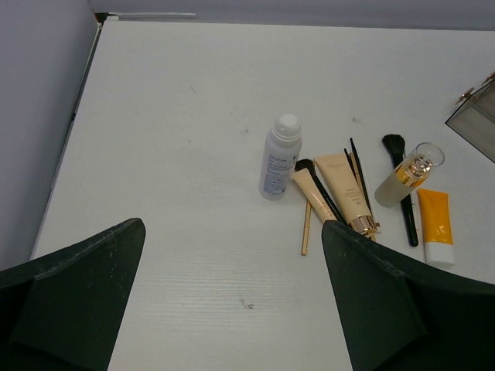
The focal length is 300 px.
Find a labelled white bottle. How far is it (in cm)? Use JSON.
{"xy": [284, 141], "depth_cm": 32.3}
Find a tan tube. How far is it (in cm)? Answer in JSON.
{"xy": [334, 168], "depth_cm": 45.5}
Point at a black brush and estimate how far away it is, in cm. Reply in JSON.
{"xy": [394, 142], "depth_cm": 48.4}
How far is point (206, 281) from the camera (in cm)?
38.9
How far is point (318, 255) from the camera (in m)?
0.407
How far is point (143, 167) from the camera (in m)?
0.464
